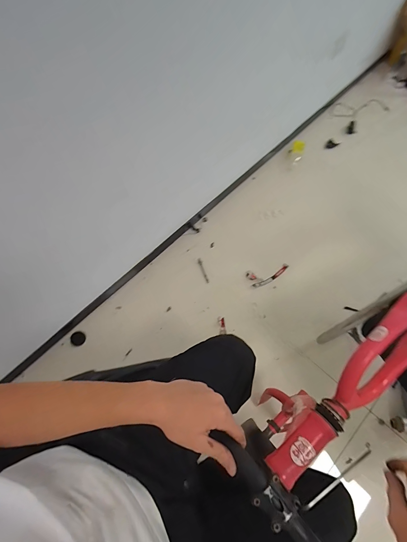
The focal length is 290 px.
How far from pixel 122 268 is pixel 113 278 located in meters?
0.049

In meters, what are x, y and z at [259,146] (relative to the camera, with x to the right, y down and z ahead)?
(0.246, -0.551, 1.270)

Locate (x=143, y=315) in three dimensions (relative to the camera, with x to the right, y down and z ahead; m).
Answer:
(-0.227, 0.169, 1.085)

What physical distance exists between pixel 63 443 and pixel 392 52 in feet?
7.296

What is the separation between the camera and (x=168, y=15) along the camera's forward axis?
490 mm

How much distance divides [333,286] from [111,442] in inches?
40.16

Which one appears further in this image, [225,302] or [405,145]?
[405,145]

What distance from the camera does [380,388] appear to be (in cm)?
46.3

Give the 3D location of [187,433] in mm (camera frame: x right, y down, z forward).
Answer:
(-20, 211, 373)

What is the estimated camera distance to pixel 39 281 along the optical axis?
856 millimetres

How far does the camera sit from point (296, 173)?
1345 mm

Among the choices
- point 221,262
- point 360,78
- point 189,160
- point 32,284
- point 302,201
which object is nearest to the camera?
point 32,284

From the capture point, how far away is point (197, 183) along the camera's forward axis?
1.114 m

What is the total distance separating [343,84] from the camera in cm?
145.3

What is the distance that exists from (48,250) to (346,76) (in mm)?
1575

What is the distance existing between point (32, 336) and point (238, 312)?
0.711 m

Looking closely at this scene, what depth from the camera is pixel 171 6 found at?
1.562ft

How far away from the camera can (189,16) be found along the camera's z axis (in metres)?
0.547

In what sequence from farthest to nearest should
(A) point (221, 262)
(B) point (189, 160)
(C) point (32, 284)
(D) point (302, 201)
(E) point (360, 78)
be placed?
(E) point (360, 78)
(D) point (302, 201)
(A) point (221, 262)
(B) point (189, 160)
(C) point (32, 284)

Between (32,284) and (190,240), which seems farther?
(190,240)

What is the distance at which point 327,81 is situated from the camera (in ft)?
4.265

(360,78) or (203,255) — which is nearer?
(203,255)

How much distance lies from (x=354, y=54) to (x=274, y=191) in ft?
2.360
